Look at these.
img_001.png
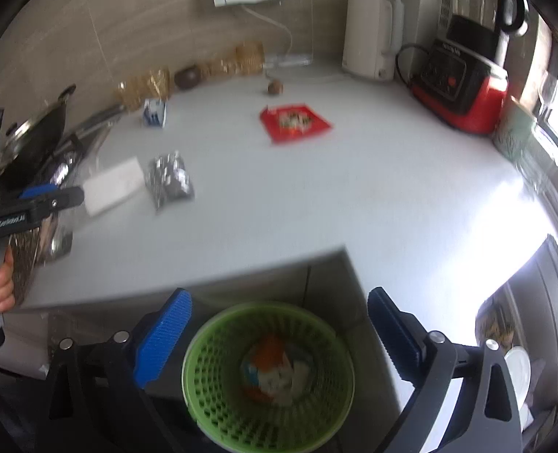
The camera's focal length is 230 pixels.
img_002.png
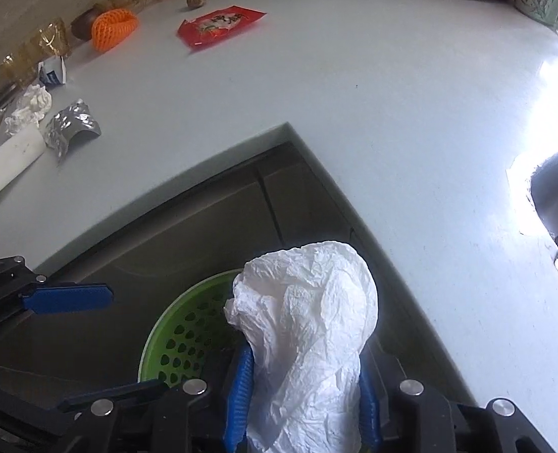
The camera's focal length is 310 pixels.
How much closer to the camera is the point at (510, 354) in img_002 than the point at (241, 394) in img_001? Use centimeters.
31.2 centimeters

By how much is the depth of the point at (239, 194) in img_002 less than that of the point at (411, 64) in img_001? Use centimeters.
13.6 centimeters

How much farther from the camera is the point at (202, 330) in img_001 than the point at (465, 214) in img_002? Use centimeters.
15.6 centimeters

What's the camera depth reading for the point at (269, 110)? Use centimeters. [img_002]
22.1 centimeters

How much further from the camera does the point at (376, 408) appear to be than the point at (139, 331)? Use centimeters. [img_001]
11.8 centimeters

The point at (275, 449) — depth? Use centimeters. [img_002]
7.2 centimeters

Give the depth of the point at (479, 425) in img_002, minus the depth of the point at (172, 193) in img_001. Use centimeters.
-18.9 centimeters

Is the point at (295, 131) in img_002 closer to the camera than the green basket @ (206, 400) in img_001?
yes

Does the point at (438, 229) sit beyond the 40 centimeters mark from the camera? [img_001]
no

